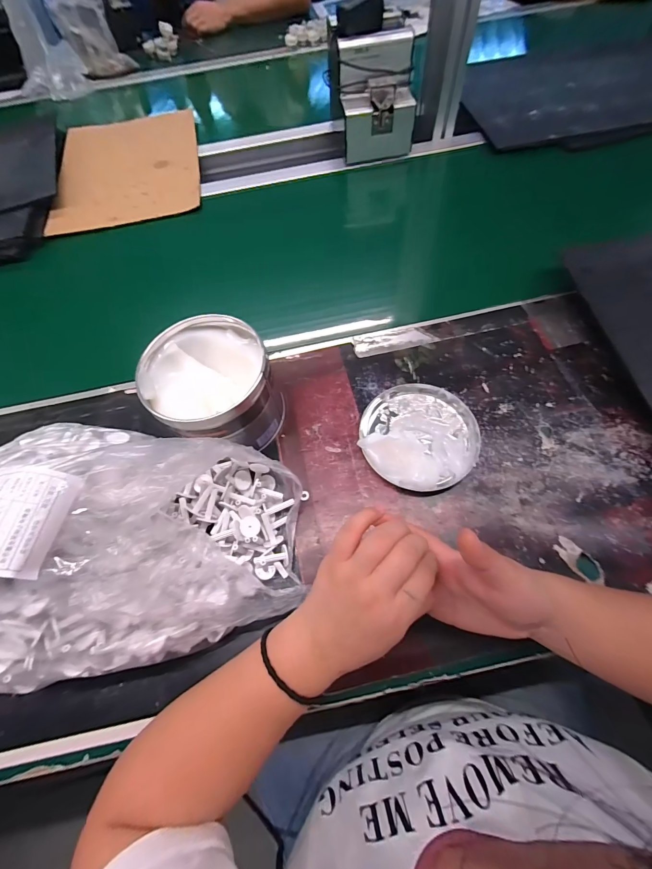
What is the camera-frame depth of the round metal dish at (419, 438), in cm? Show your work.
Opposite edges: (358, 438), (480, 438)
Actual span parallel to the image plane ~ 13.6 cm
Apparent span = 480 - 358 = 122 px
Focal length ~ 350 px
Distance from the camera = focal length * actual span / apparent span = 350 * 13.6 / 122 = 39.0 cm
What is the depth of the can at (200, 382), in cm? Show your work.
Opposite edges: (136, 393), (282, 394)
Actual span parallel to the image plane ~ 16.2 cm
Apparent span = sqrt((282 - 136)**2 + (394 - 393)**2) = 146 px
Distance from the camera = focal length * actual span / apparent span = 350 * 16.2 / 146 = 38.8 cm
